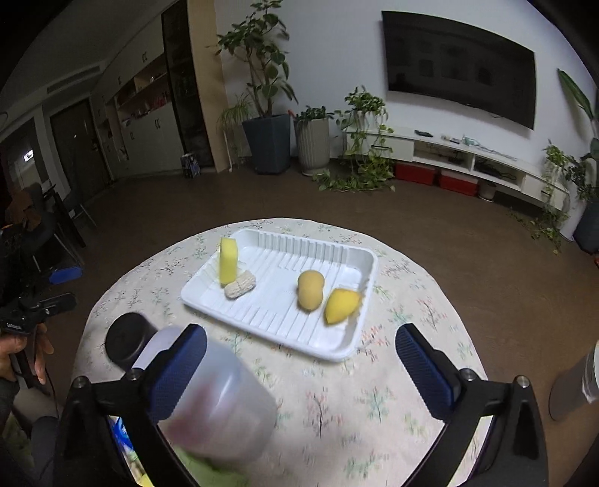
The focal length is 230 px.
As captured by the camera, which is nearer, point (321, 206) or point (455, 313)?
point (455, 313)

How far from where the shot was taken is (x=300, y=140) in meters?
1.642

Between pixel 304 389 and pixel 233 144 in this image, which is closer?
pixel 304 389

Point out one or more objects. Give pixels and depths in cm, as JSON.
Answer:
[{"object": "yellow sponge", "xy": [227, 264], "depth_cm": 34.6}, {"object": "yellow lemon-shaped toy", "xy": [341, 305], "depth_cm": 28.6}, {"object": "black cylinder", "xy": [125, 340], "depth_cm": 17.5}, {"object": "frosted plastic jar", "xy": [221, 405], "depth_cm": 12.6}, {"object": "tan potato-shaped toy", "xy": [310, 289], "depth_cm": 31.2}, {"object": "flowered cloth", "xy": [356, 412], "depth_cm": 21.0}]

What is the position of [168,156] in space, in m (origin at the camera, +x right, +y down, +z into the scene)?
(-1.714, -1.361, 2.421)

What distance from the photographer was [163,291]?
379mm

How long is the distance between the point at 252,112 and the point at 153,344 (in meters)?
2.232

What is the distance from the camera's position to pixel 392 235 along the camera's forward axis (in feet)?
3.857

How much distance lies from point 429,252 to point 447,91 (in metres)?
1.343

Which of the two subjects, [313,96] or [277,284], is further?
[313,96]

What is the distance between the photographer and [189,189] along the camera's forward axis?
80.66 inches

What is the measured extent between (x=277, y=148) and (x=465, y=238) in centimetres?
159.4

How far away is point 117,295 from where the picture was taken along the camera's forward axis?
0.378 meters

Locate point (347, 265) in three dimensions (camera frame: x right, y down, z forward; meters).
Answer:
(0.081, 0.008, 0.383)

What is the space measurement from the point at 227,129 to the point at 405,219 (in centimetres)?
193.8

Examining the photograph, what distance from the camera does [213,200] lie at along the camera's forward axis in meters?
1.764

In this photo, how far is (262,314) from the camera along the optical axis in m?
0.327

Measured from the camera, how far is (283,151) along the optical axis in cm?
189.3
